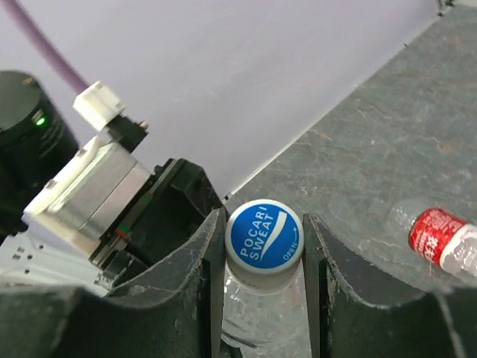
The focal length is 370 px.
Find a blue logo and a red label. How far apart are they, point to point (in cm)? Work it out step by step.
Blue logo: at (264, 233), depth ≈ 12.9 cm
Red label: at (436, 226), depth ≈ 43.3 cm
Difference across the image ≈ 20.1 cm
Depth difference = 43.3 - 12.9 = 30.4 cm
Straight-line distance = sqrt(difference across the image^2 + depth difference^2) = sqrt(20.1^2 + 30.4^2) = 36.4 cm
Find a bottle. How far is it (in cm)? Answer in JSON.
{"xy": [463, 249], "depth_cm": 40.3}
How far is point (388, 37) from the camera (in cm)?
80.6
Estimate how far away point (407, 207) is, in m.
0.472
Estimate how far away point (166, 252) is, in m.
0.244
